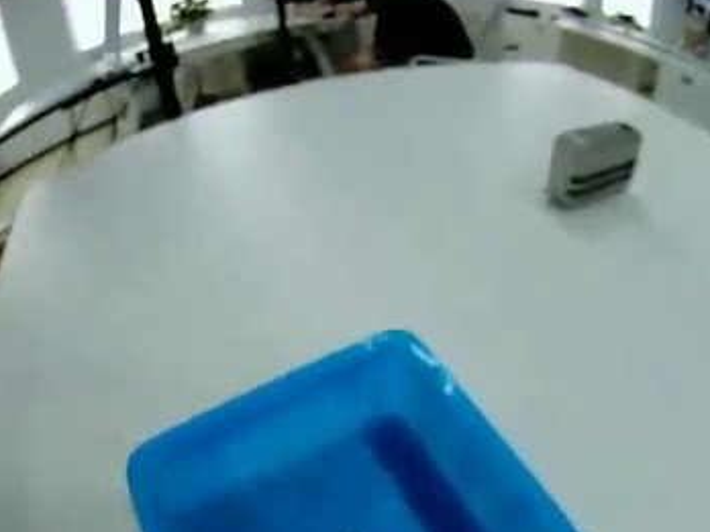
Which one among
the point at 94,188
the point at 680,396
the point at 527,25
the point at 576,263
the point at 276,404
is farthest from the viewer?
the point at 527,25

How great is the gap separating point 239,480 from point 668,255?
1.186ft

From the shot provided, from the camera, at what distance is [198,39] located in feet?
6.39

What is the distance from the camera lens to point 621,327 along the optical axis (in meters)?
0.24

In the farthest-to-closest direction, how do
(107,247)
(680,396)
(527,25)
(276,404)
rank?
(527,25)
(107,247)
(680,396)
(276,404)

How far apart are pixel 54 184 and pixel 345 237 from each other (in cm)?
48.0

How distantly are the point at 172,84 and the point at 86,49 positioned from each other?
3.11 meters

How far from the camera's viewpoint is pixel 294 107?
599 millimetres

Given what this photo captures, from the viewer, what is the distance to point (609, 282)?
0.27 m

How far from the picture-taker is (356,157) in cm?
43.6

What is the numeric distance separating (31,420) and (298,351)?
0.591ft

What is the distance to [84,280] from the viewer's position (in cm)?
31.1

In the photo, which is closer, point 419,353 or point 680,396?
point 419,353

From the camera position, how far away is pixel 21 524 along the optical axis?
15.0cm

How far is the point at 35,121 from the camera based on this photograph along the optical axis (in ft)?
1.75

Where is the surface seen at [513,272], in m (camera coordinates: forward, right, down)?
(0.283, 0.107, 0.001)

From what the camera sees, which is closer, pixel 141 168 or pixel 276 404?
pixel 276 404

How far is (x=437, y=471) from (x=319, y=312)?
123 mm

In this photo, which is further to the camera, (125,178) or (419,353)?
(125,178)

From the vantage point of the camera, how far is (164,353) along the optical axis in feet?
0.79

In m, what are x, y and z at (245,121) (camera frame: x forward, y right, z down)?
(0.570, -0.148, -0.207)

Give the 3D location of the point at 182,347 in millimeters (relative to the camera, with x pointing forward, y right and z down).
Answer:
(244, -104, 46)

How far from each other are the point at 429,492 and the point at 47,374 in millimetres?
253
